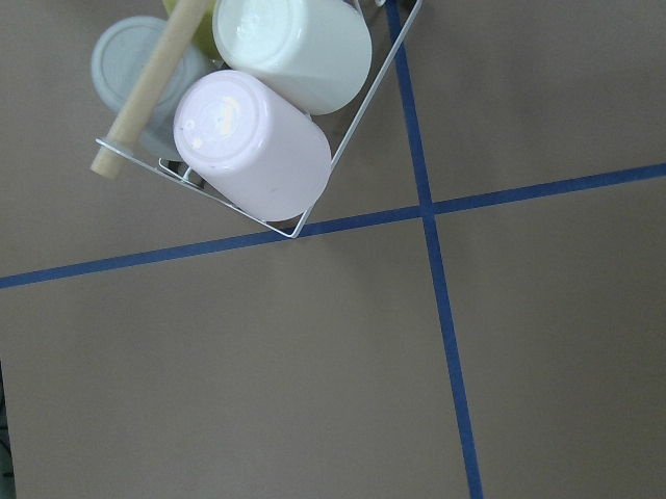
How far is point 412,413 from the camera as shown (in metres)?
0.39

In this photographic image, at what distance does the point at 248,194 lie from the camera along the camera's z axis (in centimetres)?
26.8

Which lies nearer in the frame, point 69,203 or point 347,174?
point 347,174

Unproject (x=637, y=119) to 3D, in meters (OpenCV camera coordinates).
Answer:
(0.235, -0.103, 0.373)

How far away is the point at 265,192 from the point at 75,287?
25.7 cm

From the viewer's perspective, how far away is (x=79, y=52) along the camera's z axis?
0.44 meters

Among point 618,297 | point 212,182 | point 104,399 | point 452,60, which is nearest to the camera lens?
point 212,182

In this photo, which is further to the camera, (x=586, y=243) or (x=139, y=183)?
(x=139, y=183)

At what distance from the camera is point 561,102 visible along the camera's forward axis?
1.251 feet

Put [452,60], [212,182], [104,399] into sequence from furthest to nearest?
[104,399]
[452,60]
[212,182]

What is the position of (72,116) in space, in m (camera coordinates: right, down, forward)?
(-0.237, -0.123, 0.439)

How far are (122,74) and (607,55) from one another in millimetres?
354

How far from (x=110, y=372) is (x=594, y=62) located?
1.561ft

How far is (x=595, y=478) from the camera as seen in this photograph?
0.37 meters

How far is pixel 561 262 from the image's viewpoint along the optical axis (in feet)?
1.24

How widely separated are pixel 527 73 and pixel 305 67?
216mm

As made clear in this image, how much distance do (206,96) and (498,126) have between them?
243 mm

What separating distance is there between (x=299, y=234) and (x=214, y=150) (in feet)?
0.56

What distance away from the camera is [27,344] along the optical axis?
434 millimetres

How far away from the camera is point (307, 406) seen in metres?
0.40

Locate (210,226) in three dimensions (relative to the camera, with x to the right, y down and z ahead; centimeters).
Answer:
(-10.6, -2.3, 41.7)

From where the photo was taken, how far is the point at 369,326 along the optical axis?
0.39 metres
